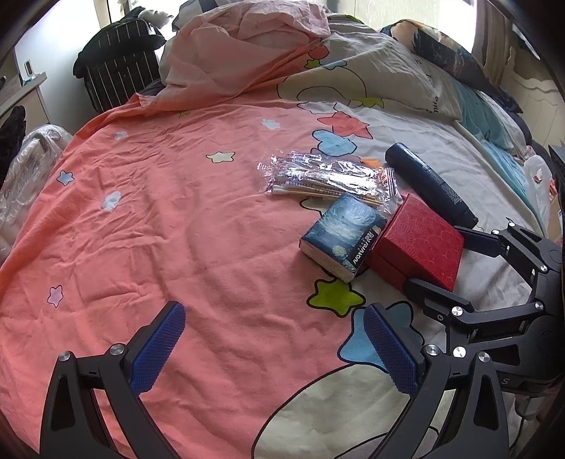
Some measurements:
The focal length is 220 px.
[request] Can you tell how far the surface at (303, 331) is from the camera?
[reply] about 13.7 centimeters
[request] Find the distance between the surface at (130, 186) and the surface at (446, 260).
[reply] about 32.7 centimeters
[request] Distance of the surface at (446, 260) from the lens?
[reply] about 12.0 centimeters
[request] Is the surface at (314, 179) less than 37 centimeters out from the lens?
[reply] yes
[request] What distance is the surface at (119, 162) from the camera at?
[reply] about 25.2 centimeters
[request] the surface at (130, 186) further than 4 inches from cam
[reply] yes
